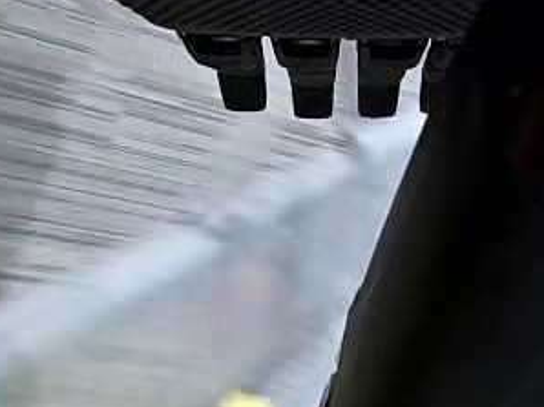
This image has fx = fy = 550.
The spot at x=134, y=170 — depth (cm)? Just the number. 96.4
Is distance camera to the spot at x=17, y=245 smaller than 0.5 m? No.
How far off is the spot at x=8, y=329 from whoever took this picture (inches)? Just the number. 29.3
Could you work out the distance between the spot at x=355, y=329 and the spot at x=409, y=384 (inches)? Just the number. 0.6
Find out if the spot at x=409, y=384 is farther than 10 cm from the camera No.
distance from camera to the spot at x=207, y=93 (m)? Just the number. 1.152
